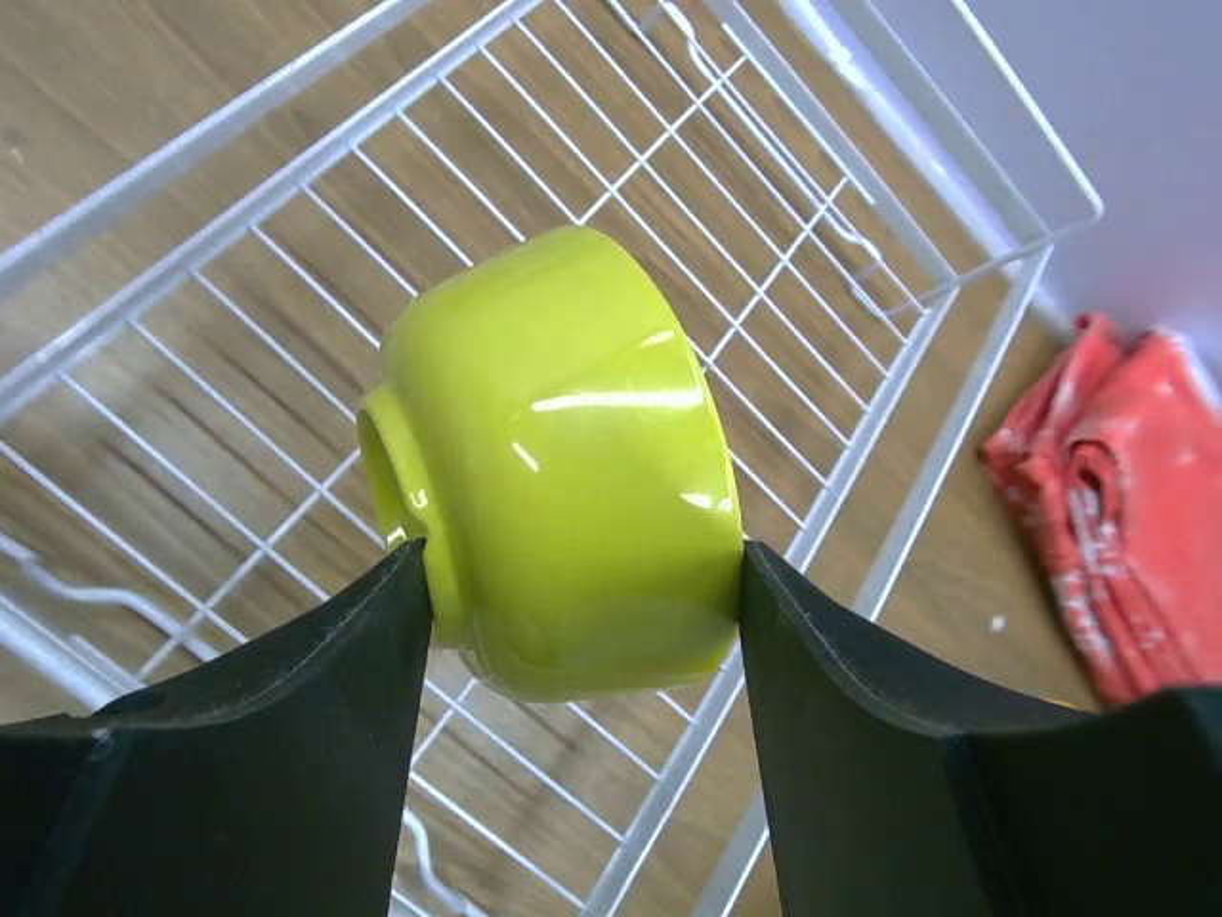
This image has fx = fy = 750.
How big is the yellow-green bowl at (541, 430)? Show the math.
True span ≈ 9.0 cm
Edge pixels: (481, 266), (621, 688)
Apparent span = √((621 − 481)² + (688 − 266)²) = 445 px
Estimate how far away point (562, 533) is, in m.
0.131
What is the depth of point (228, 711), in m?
0.072
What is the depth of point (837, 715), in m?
0.080
